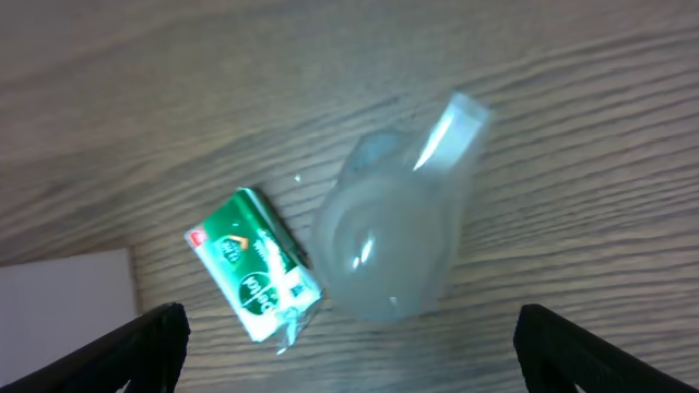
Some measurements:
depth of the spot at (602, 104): 23.0cm
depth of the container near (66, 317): 27.0cm
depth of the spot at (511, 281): 23.5cm
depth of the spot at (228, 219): 23.0cm
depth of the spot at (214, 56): 26.3cm
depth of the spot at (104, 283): 26.6cm
